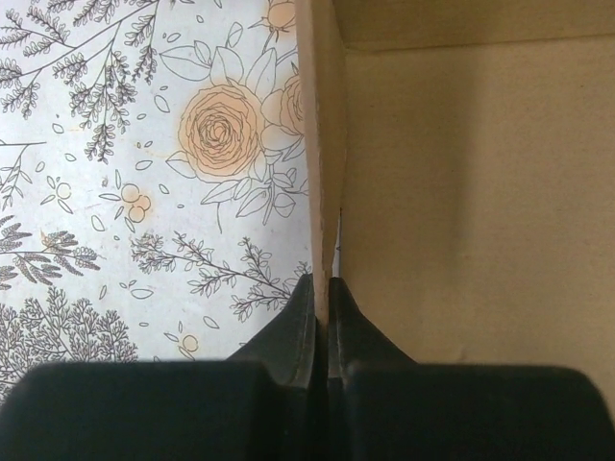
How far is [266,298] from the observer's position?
0.565 feet

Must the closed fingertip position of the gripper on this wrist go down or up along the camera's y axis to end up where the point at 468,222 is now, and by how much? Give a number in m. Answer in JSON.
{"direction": "up", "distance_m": 0.023}

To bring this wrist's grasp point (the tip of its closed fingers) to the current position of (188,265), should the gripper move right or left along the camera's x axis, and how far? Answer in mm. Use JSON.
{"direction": "left", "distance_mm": 58}

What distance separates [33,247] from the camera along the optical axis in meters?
0.207

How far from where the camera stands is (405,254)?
15.5 cm

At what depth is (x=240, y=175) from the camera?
0.571 feet

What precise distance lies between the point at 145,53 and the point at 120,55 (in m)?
0.013

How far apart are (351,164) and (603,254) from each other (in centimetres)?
9.4

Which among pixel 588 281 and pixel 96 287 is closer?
pixel 588 281

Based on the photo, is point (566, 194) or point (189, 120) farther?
point (189, 120)

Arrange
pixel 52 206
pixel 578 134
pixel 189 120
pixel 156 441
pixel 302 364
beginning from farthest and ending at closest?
pixel 52 206 > pixel 189 120 > pixel 578 134 > pixel 302 364 > pixel 156 441

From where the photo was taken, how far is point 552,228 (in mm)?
140

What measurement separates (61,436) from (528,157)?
151mm

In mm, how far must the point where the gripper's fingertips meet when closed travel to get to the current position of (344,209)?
31

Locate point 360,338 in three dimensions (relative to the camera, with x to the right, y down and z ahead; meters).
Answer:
(0.012, 0.024, 0.089)

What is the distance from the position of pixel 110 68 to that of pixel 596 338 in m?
0.226

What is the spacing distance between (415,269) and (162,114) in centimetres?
12.6

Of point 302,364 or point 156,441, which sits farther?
point 302,364

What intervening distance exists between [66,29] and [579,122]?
22.1cm

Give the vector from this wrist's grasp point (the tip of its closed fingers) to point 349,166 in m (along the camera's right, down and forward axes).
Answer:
(0.009, -0.045, 0.008)

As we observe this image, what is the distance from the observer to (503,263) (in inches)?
5.74

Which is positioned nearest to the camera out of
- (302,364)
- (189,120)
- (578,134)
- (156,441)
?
(156,441)

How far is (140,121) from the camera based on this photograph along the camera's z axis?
187mm

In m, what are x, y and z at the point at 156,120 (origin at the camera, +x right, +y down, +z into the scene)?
(-0.066, -0.048, 0.185)

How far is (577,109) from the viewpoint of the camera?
135 mm

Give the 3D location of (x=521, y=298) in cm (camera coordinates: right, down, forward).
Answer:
(7.8, 2.5, 14.4)

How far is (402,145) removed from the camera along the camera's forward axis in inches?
6.00
